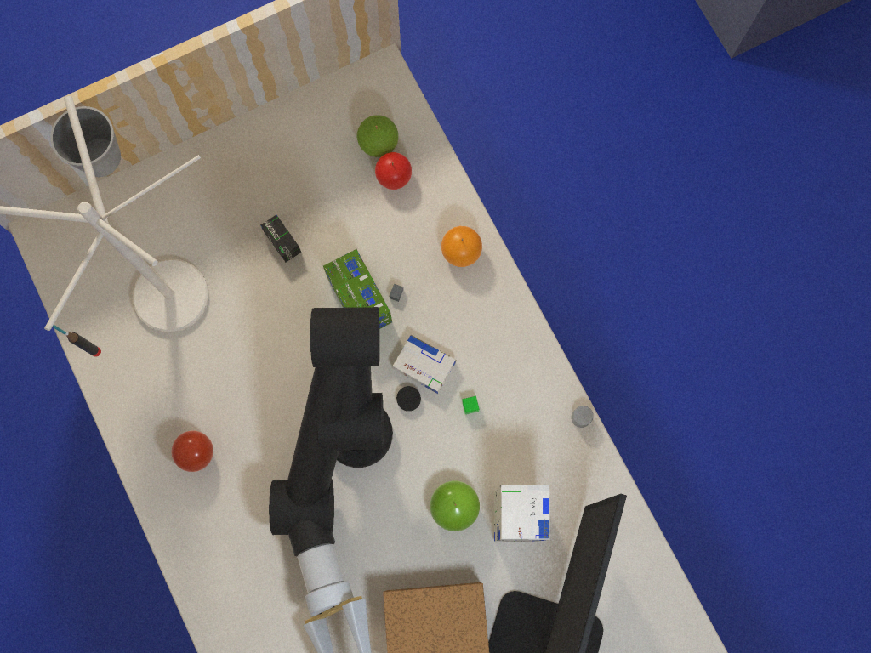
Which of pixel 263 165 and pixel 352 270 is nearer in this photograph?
pixel 352 270

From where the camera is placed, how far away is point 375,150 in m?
1.819

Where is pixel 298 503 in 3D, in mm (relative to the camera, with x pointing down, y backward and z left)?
(274, -1639, 212)

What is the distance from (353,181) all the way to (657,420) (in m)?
0.946

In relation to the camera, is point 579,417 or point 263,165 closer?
point 579,417

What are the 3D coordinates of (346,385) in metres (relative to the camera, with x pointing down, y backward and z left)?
(0.085, -1.528, 0.128)

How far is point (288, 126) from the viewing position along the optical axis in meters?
1.880

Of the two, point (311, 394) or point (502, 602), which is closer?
point (311, 394)

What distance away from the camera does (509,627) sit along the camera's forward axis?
66.44 inches

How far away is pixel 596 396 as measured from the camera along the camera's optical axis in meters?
2.390

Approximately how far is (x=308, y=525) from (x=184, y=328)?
408 millimetres

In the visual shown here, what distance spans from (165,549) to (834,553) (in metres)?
1.444

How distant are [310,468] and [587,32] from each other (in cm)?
146.1

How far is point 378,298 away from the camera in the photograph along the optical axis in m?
1.734

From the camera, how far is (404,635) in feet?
5.253

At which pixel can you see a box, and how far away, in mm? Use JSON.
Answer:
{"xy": [281, 238], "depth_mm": 1795}

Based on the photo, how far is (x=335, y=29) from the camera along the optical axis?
1.768 metres

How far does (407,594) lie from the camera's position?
1614mm
